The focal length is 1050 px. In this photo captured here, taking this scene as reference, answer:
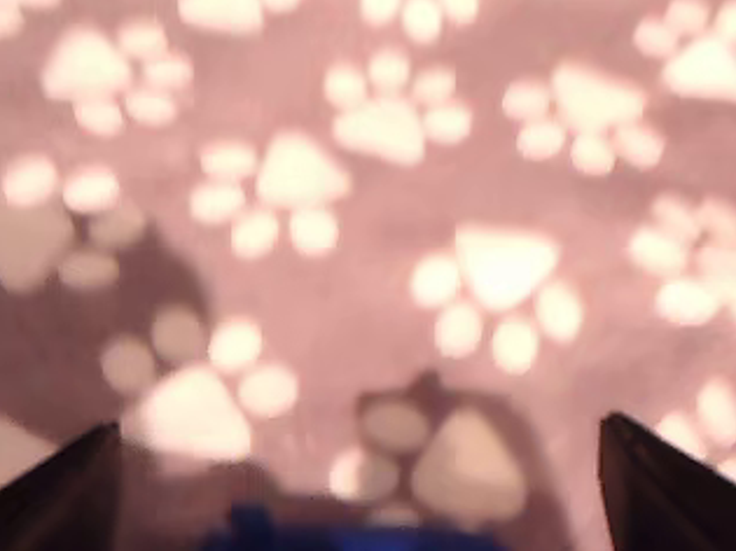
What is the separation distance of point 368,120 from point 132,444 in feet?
0.290

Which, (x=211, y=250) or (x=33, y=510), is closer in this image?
(x=33, y=510)

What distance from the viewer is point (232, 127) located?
22.2 centimetres

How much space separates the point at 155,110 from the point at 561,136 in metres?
0.089

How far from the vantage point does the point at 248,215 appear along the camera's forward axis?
0.211 m

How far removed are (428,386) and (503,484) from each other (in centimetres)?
2.2

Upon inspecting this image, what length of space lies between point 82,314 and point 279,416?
1.65 inches

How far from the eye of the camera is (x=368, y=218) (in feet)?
0.701

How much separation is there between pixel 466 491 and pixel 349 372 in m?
0.030

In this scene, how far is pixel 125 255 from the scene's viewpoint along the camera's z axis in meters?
0.202

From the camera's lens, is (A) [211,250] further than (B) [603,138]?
No

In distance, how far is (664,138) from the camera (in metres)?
0.234

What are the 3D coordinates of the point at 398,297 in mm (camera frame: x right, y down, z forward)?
(6, 4, 204)

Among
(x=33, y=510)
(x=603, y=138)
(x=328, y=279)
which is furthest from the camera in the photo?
(x=603, y=138)

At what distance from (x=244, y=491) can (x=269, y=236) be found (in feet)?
0.174

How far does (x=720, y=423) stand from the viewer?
19.7 cm

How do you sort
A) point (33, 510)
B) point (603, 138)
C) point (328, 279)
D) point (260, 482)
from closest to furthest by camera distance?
point (33, 510), point (260, 482), point (328, 279), point (603, 138)

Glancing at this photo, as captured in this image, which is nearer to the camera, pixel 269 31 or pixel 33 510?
pixel 33 510

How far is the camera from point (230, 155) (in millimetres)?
219

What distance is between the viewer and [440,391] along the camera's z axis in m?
0.194

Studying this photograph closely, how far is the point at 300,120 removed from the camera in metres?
0.226

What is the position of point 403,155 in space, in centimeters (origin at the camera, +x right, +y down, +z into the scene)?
(0.7, -2.6, 22.4)

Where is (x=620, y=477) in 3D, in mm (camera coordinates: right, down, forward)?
(28, 22, 120)
